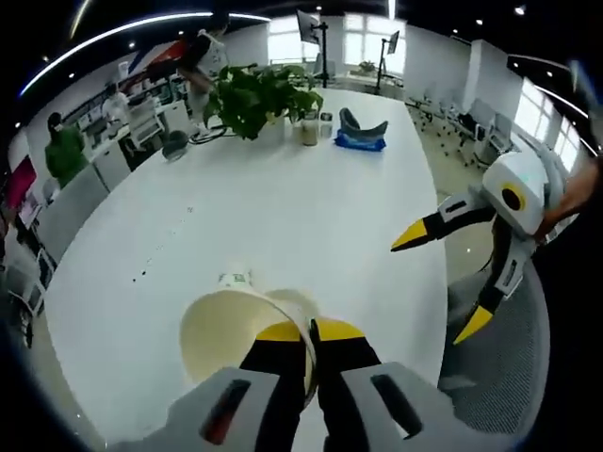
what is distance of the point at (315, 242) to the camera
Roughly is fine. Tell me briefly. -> Roughly 385 millimeters.
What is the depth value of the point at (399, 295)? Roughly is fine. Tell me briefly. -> Around 305 millimeters.
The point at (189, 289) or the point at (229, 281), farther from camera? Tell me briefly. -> It would be the point at (189, 289).
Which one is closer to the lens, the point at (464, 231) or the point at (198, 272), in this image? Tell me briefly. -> The closer one is the point at (198, 272).
